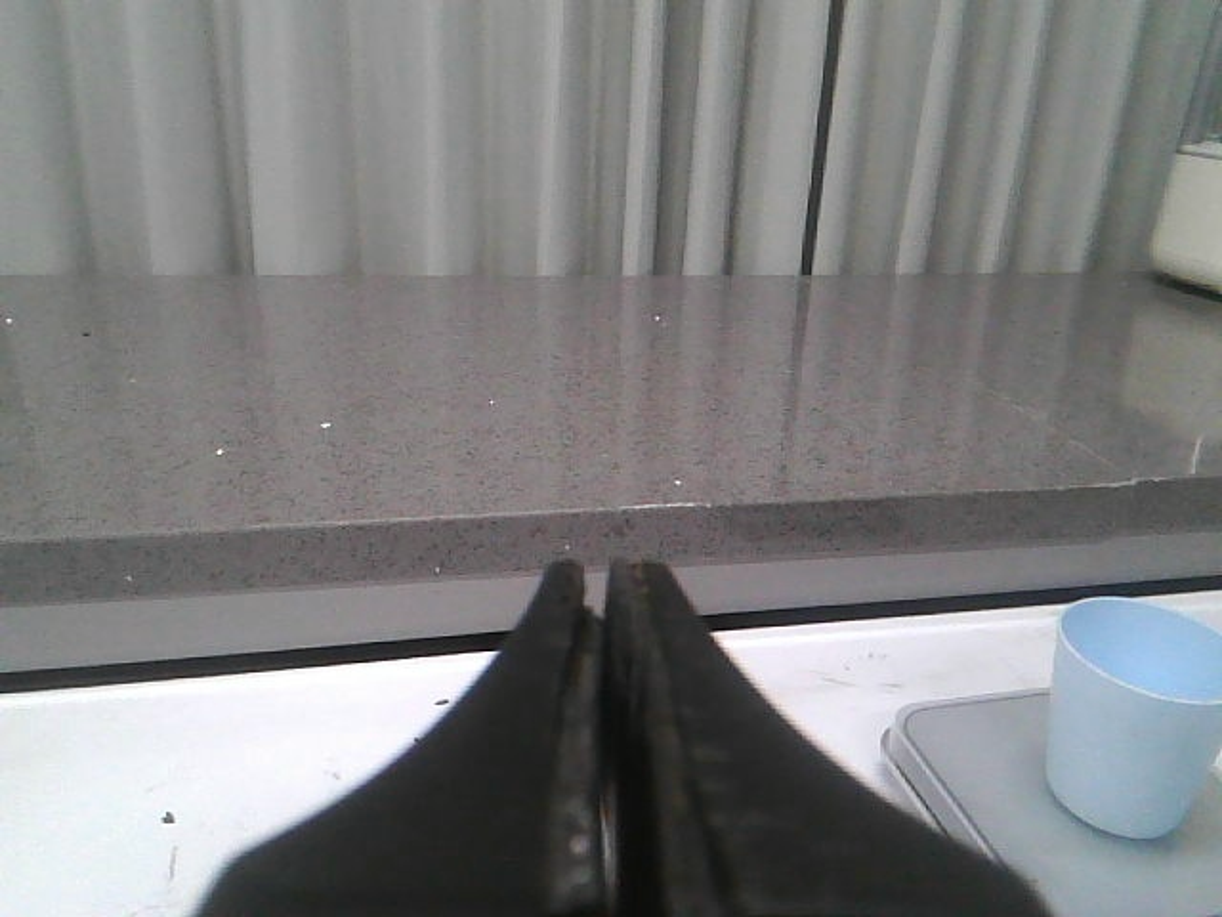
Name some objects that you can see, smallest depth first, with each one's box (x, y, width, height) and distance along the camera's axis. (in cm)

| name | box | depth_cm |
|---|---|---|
| light blue cup | [1046, 598, 176, 241] | 38.3 |
| gray tray | [884, 692, 338, 225] | 45.2 |
| gray curtain | [0, 0, 1216, 275] | 100.2 |

